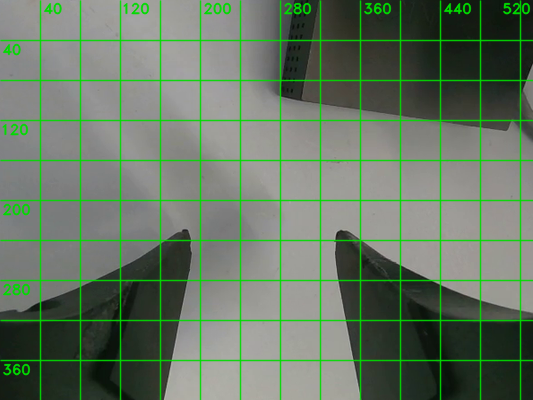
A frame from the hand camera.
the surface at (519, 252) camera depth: 11 inches.
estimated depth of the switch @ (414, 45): 7 inches.
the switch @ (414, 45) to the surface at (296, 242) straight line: 5 inches.
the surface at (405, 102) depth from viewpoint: 8 inches.
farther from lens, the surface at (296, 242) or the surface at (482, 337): The surface at (296, 242).
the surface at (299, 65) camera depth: 7 inches.
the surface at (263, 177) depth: 7 inches.
